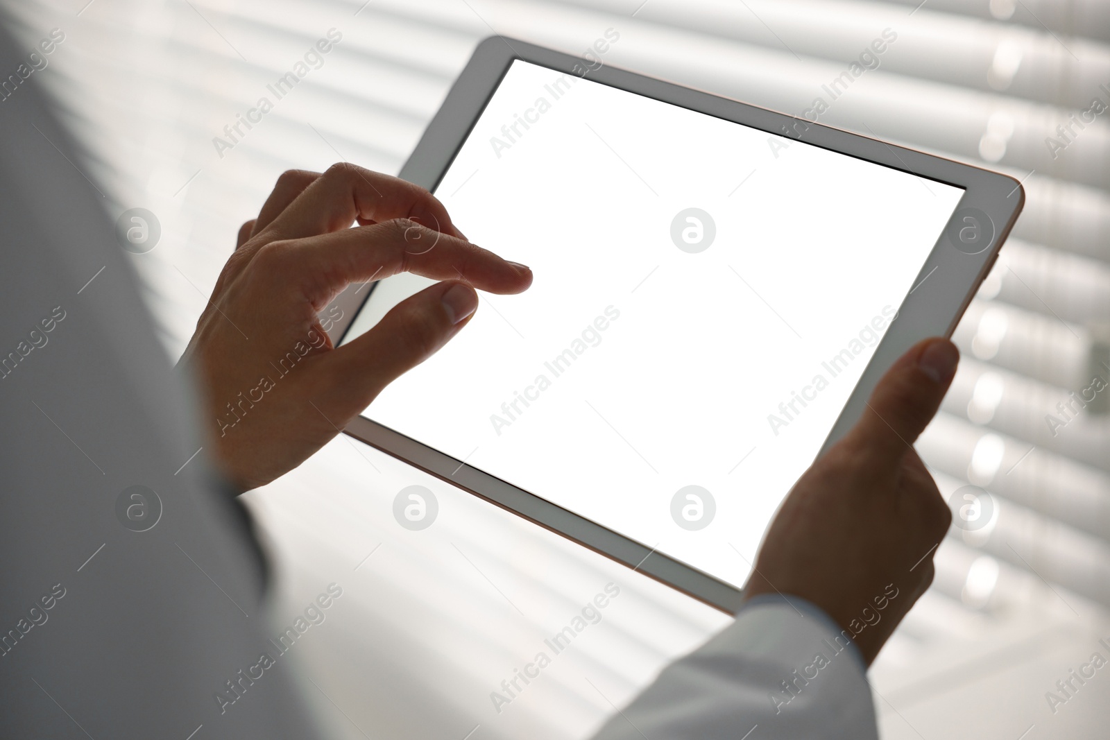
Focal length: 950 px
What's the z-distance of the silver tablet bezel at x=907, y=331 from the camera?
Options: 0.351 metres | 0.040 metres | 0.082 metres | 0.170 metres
0.351 metres
